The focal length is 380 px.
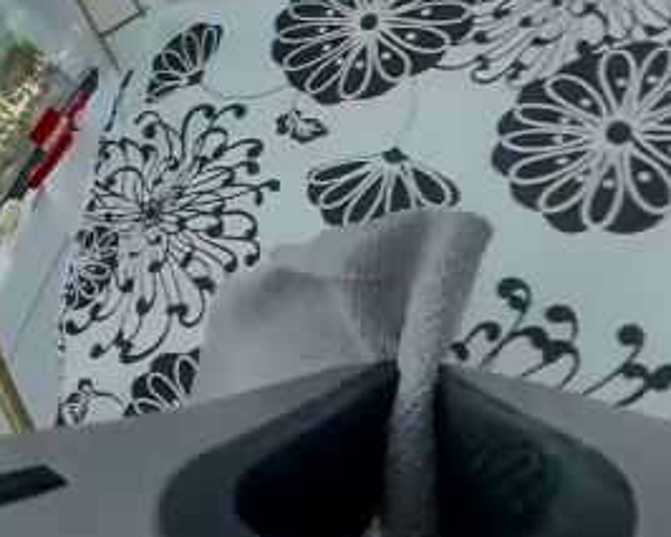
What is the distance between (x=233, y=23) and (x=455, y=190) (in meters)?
0.164

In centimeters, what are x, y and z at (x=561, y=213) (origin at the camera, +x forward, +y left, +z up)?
(10.9, -7.3, 1.6)

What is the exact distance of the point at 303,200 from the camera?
0.576ft

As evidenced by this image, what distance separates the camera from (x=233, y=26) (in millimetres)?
192

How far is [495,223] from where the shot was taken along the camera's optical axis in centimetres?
12.4

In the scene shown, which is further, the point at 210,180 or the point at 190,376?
the point at 210,180

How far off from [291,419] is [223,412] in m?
0.016

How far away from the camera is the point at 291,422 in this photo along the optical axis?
0.085 metres

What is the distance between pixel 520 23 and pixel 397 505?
0.177 meters

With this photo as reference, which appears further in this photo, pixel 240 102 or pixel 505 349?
pixel 240 102

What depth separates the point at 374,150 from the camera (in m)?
0.159

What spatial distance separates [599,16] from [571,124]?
46 mm

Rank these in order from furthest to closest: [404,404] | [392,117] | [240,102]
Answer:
[240,102] > [392,117] > [404,404]

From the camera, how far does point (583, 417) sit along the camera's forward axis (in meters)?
0.073

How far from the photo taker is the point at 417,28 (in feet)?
0.482

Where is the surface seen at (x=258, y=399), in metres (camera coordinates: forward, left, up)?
(0.094, 0.019, -0.032)

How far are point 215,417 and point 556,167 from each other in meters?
0.122

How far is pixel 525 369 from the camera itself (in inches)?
4.33

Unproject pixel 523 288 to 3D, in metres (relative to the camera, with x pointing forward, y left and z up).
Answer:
(0.115, -0.060, -0.008)

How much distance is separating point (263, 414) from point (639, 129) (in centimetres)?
13.4

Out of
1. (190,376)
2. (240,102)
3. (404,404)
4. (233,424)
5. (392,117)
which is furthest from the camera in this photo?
(240,102)

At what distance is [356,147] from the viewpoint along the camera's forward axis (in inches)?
6.44

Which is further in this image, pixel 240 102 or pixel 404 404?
pixel 240 102
